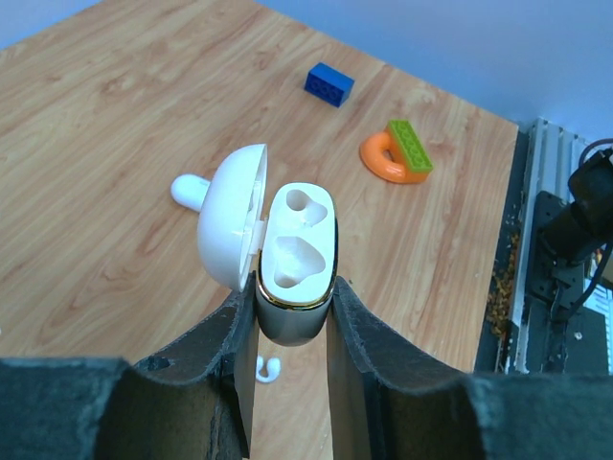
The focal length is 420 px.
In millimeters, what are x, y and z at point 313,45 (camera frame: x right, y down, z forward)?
(13, -325, 731)

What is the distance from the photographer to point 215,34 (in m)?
0.680

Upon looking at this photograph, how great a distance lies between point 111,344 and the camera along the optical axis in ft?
1.190

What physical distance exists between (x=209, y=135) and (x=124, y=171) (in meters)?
0.119

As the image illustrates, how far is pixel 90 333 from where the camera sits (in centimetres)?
36.3

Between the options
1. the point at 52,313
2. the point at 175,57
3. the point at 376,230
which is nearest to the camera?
the point at 52,313

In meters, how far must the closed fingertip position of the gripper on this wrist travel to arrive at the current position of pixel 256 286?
0.028

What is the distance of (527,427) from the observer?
0.032 metres

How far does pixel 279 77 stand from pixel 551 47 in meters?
0.449

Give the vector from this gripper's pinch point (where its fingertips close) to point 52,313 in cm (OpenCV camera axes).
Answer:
(-22.4, 5.7, 21.6)

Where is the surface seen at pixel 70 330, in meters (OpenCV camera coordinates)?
(-0.210, 0.089, 0.361)

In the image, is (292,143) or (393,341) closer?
(393,341)

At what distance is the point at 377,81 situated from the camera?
70.9 centimetres

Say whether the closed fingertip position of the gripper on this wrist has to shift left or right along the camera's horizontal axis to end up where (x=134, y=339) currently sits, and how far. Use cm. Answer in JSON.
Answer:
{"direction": "left", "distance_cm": 15.1}

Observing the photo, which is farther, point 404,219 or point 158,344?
point 404,219

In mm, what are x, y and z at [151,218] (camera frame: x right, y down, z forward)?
(-169, -13, 448)

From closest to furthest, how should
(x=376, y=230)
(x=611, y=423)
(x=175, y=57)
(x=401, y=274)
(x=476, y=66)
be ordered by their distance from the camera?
(x=611, y=423), (x=401, y=274), (x=376, y=230), (x=175, y=57), (x=476, y=66)

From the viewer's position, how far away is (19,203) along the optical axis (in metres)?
0.420

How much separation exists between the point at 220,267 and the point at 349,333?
0.116 feet

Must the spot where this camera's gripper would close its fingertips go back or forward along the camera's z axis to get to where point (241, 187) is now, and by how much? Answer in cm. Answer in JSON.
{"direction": "back", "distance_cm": 3.9}

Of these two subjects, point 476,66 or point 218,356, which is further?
point 476,66

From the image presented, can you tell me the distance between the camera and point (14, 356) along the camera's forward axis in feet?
1.125

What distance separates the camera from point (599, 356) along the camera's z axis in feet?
1.562

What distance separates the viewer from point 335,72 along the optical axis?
0.635 meters

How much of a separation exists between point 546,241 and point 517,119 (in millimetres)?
331

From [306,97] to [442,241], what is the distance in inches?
11.76

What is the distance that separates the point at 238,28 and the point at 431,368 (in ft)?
2.449
